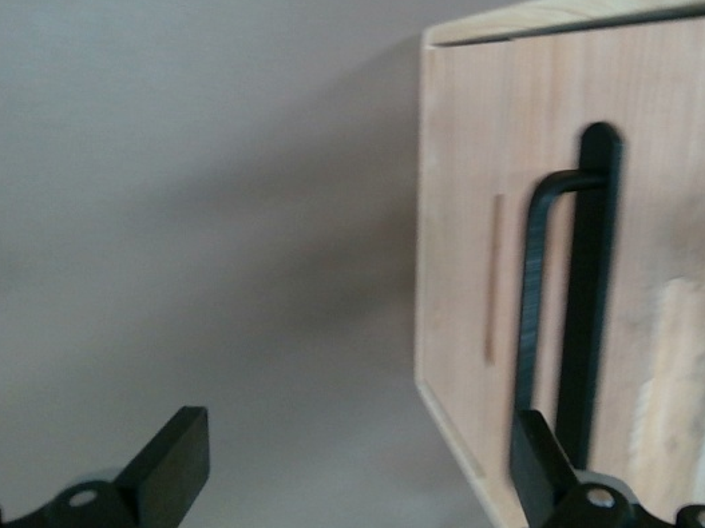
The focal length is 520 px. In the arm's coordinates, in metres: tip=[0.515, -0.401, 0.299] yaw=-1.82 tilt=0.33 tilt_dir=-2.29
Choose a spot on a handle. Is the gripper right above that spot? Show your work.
Handle: at (593, 181)
Spot straight below the gripper: (273, 184)
Offset right in the image ≈ 0.104 m
Offset up in the image ≈ 0.052 m
Image right, in the arm's axes = (cos(yaw), sin(yaw)) = (cos(-1.82), sin(-1.82)) = (-0.247, -0.969)
Image up, in the arm's axes = (-sin(yaw), cos(yaw)) = (0.969, -0.247)
Move = offset right · image right + offset up · image up = 0.104 · (-0.247, -0.969) + 0.052 · (0.969, -0.247) = (0.025, -0.114) m
New position = tip + move = (0.515, -0.401) + (0.025, -0.114) = (0.540, -0.515) m
Distance to move = √(0.025² + (-0.114)²) = 0.117 m
Lined up (within 0.02 m)? 0.117 ≥ 0.02, so no
